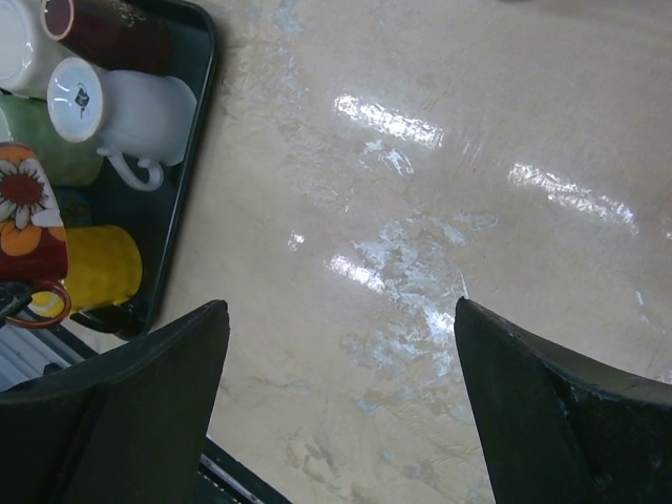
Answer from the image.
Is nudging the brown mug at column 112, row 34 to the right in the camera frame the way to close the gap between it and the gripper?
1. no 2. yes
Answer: 2
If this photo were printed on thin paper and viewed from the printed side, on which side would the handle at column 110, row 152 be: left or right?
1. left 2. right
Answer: 1
